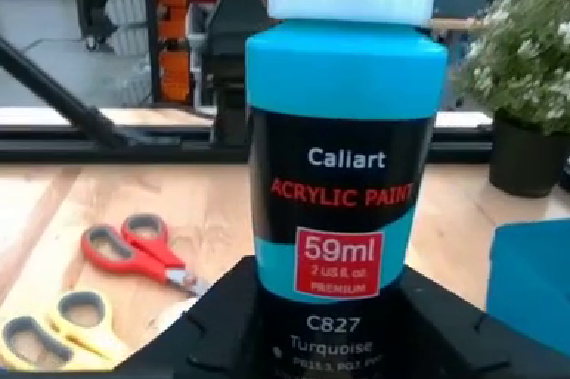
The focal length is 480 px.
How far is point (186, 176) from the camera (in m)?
0.527
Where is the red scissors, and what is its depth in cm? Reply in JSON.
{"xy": [143, 257], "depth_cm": 38.5}
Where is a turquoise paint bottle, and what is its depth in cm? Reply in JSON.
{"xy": [344, 67], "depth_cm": 6.7}
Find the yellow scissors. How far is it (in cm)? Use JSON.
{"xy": [65, 339], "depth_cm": 30.8}
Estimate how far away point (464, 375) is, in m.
0.060
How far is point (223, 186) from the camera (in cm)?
50.9
